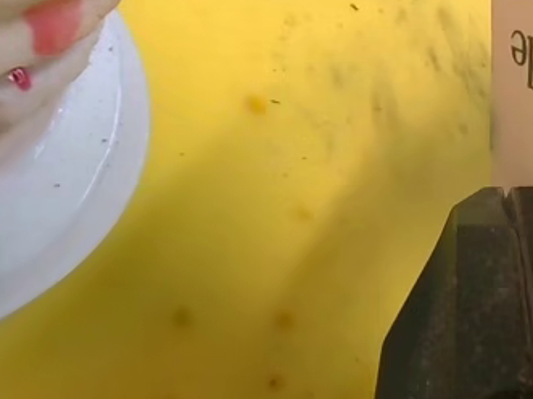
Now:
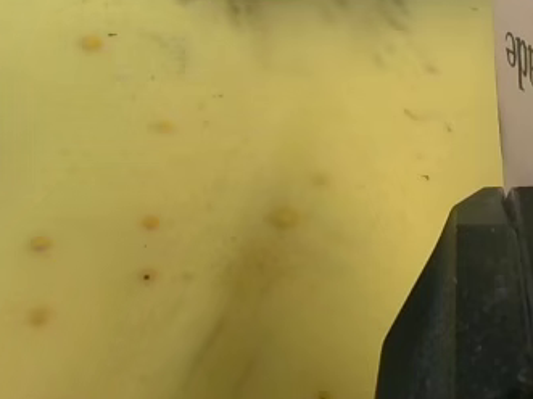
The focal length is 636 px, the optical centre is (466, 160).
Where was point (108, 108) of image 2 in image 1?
[261, 178]
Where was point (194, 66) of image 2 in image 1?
[337, 155]
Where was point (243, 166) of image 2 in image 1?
[368, 277]
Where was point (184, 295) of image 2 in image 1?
out of view
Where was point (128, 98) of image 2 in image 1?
[278, 172]
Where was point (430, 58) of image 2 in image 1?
hidden
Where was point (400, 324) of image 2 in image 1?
on the gripper
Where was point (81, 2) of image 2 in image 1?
[253, 58]
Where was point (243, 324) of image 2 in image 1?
out of view
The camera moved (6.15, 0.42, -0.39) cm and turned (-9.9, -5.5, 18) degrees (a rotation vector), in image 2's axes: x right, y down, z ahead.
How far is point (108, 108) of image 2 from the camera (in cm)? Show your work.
Match in image 1: (261, 178)
Lens distortion: small
Corrected for the turn = (261, 178) rotated by (9.9, 5.5, -18) degrees = (324, 122)
Parallax in x = 324 - 108 = 216 px
Pixels from centre = 324 - 466 = -142 px
Depth = (focal length * move right - pixels from centre * move ahead) / parallax = (636 * 6.15 - (-142) * (-0.39)) / 216 = (3911.4 - 55.38) / 216 = 3856.02 / 216 = 17.9 cm
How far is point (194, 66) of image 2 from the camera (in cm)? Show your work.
Match in image 1: (337, 155)
Lens distortion: small
Corrected for the turn = (337, 155) rotated by (9.9, 5.5, -18) degrees = (385, 77)
Parallax in x = 385 - 194 = 191 px
Pixels from centre = 385 - 466 = -81 px
Depth = (focal length * move right - pixels from centre * move ahead) / parallax = (636 * 6.15 - (-81) * (-0.39)) / 191 = (3911.4 - 31.59) / 191 = 3879.81 / 191 = 20.3 cm
